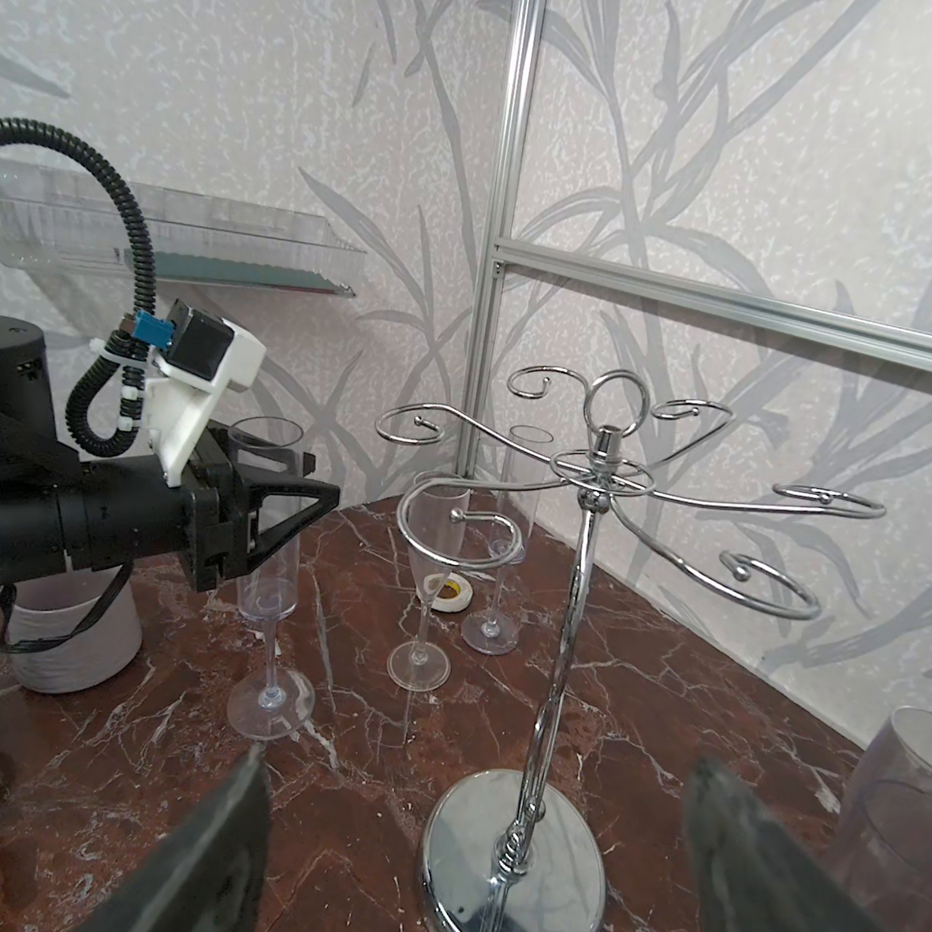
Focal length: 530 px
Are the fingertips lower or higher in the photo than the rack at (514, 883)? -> The fingertips are higher in the photo.
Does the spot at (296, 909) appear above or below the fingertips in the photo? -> The spot at (296, 909) appears below the fingertips in the photo.
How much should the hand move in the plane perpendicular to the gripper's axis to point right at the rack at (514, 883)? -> Lining up the fingers on the rack at (514, 883) means moving them 4 centimetres right and 34 centimetres down.
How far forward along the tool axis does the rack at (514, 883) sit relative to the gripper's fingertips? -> Only counting the approach direction, the rack at (514, 883) is forward of the fingertip plane by 16 centimetres.
